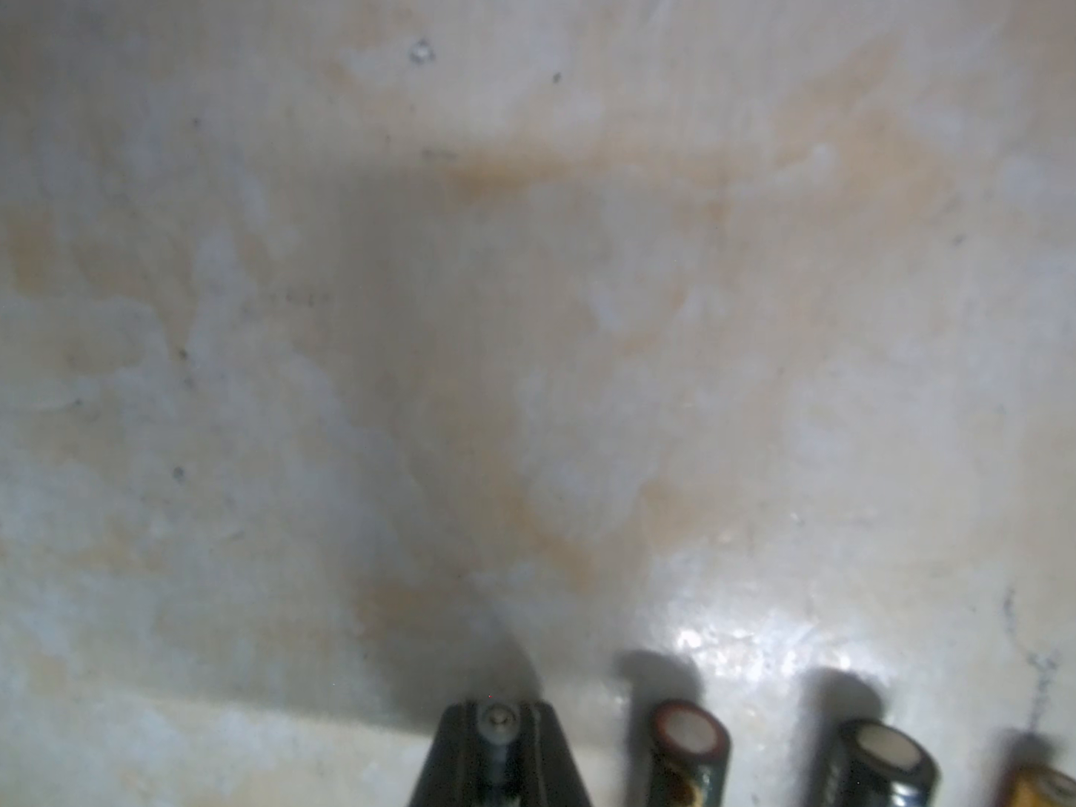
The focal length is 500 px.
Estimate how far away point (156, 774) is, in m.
0.106
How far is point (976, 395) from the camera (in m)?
0.076
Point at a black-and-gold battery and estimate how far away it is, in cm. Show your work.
Pixel: (689, 738)
Edges: (647, 793), (721, 798)
Span in the image = sqrt((721 - 647)^2 + (798 - 793)^2) = 74 px
Physical span ≈ 1.2 cm
Distance = focal length * physical span / span in the image = 500 * 1.2 / 74 = 8.1 cm
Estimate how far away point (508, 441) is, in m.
0.084
